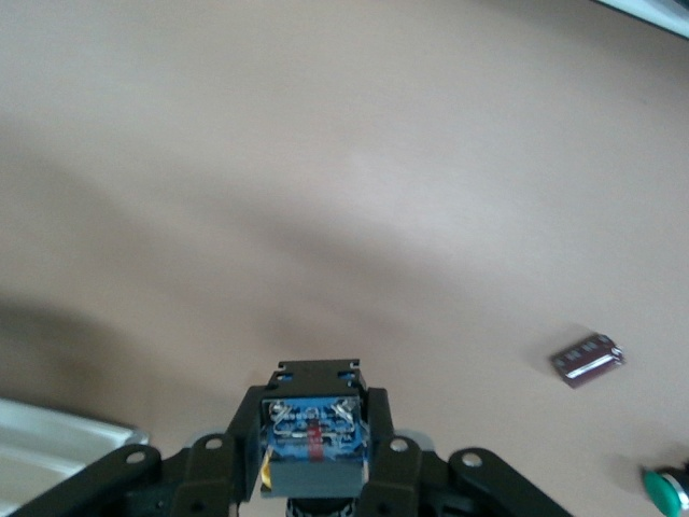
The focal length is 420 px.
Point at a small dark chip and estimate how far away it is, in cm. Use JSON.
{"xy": [586, 360], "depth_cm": 37.4}
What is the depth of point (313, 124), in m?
0.400
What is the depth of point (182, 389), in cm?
44.5
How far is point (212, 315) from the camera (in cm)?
43.2
